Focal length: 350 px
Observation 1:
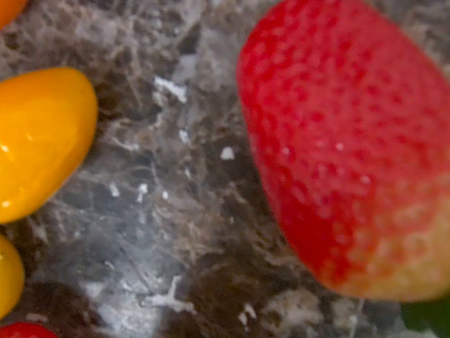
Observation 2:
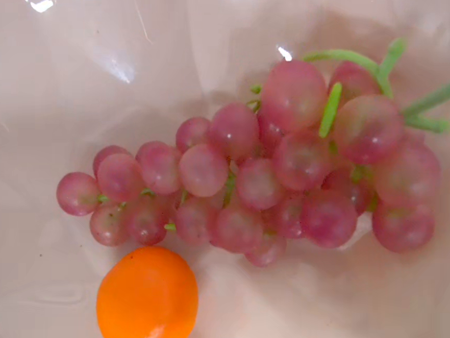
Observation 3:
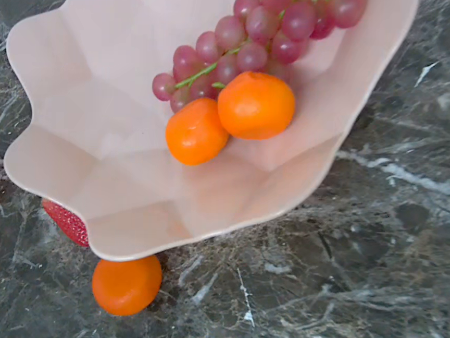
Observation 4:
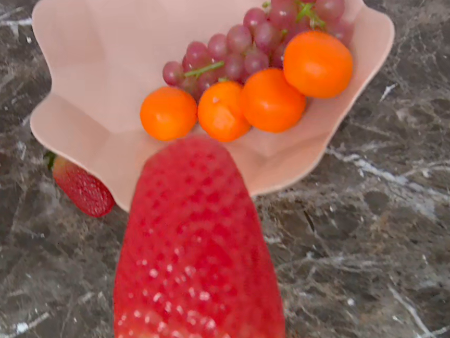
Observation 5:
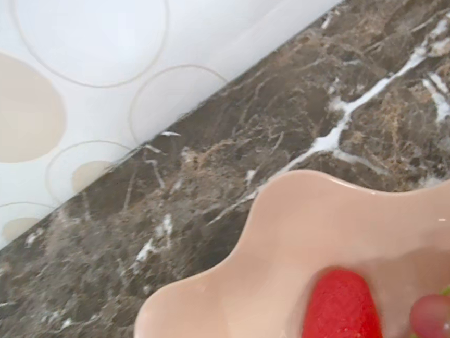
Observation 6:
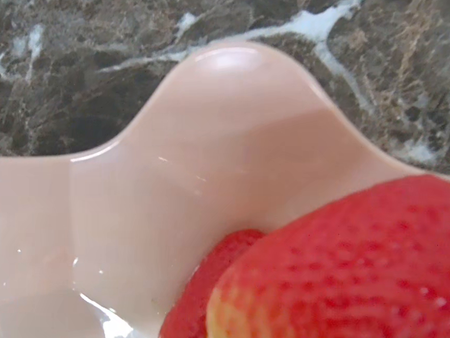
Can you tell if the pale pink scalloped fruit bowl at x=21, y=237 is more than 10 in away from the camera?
no
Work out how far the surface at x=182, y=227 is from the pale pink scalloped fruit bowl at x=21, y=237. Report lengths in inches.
2.1
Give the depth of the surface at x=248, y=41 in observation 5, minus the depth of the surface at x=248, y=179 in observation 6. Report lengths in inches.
7.8
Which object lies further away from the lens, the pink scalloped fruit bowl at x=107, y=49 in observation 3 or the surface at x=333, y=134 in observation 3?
pink scalloped fruit bowl at x=107, y=49 in observation 3
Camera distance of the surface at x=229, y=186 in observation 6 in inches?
4.3
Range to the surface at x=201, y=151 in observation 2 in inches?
5.0
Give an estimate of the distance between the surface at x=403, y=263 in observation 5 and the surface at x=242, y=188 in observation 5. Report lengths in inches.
4.9
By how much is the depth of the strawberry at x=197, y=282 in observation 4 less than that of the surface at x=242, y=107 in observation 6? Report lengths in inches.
1.0
